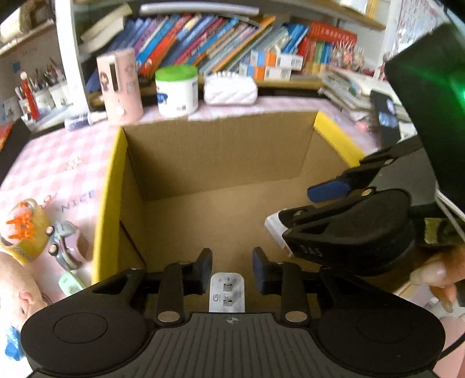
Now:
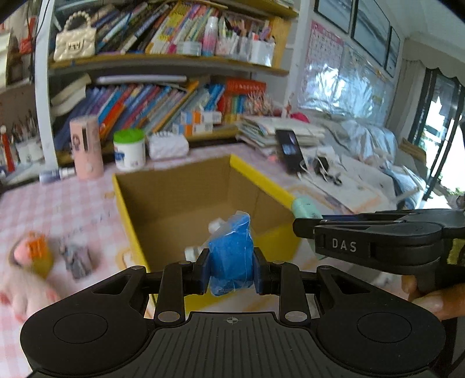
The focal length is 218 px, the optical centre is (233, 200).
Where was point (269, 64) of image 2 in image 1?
[363, 11]
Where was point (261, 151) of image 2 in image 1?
[349, 113]
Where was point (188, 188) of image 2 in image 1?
[244, 154]
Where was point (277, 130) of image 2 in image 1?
[372, 91]
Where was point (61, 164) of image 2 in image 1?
[93, 107]
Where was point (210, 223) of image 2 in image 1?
[270, 212]
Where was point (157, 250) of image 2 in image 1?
[181, 246]
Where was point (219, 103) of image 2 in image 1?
[300, 46]
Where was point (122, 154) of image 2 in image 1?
[165, 96]
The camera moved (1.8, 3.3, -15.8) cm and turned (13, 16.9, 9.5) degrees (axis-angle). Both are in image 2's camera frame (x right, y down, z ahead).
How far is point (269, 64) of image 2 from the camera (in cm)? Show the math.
In image 1: (363, 11)
Lens distortion: too large to triangulate
Estimated depth ≈ 76.3 cm
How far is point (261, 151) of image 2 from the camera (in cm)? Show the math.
In image 1: (349, 113)
Lens distortion: too large to triangulate
Estimated depth ≈ 77.3 cm
